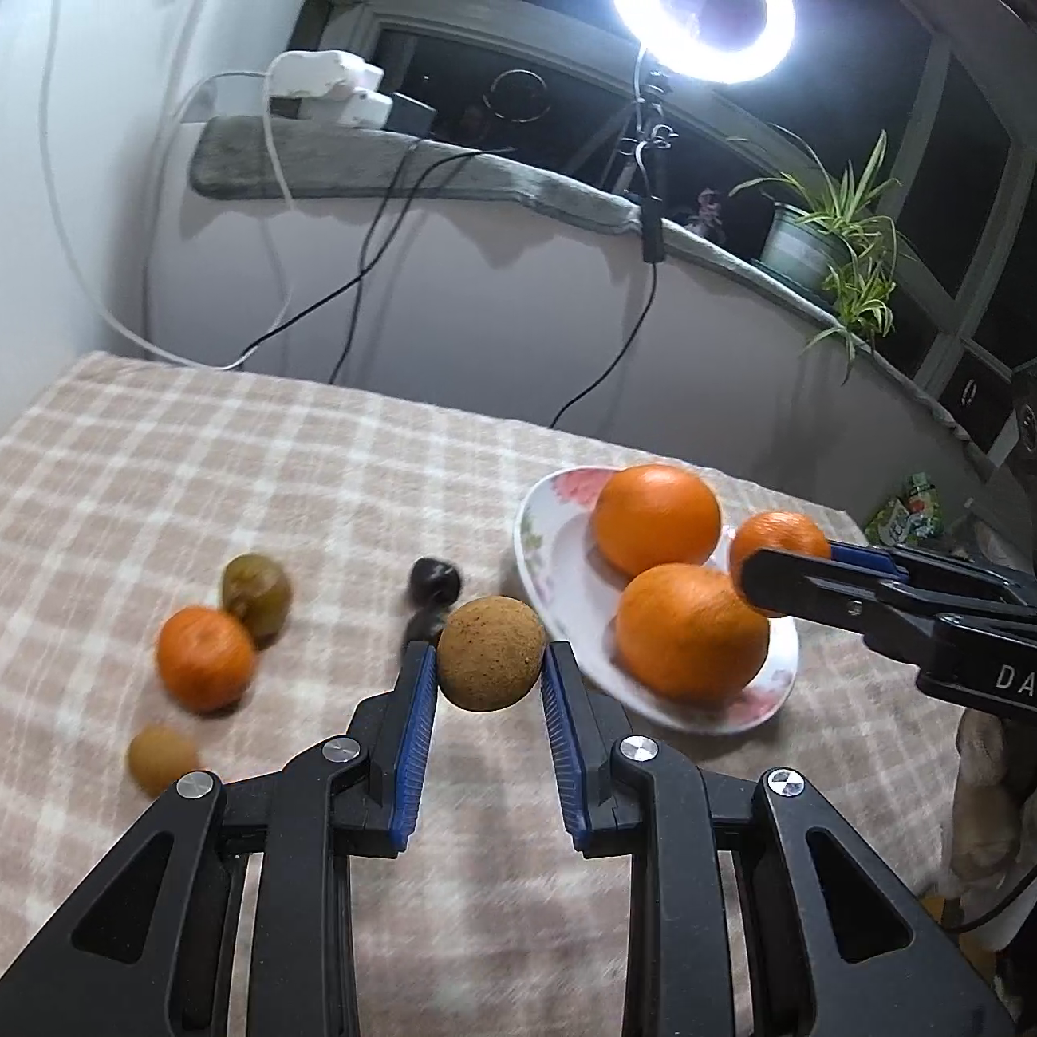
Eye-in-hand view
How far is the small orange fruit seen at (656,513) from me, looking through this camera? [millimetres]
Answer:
242 millimetres
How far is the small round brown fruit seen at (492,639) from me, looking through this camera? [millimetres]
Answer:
113 millimetres
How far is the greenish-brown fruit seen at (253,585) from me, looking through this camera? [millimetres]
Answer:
175 millimetres
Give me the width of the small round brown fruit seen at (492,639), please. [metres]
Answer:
0.025 metres
